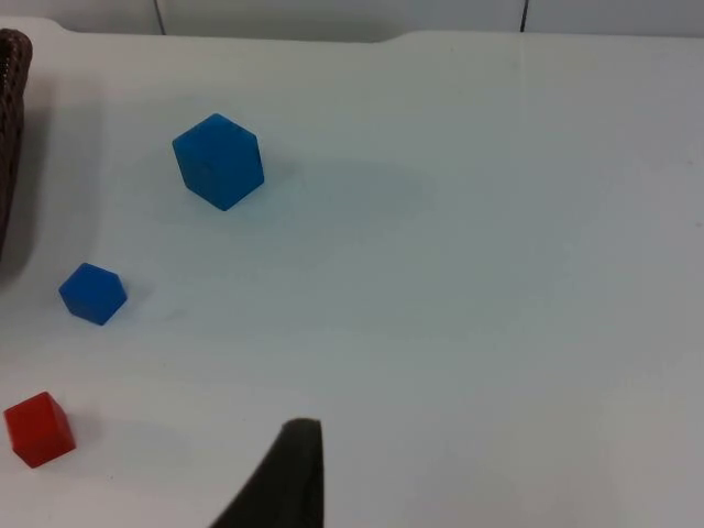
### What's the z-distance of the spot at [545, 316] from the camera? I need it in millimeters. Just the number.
479

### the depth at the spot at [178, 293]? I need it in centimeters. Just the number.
50.3

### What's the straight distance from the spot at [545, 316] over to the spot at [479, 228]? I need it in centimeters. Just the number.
9.6

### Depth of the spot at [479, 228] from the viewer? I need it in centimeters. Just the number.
53.7

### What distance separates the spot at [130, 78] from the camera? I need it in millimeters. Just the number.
683

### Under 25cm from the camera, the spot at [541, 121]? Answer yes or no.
No.

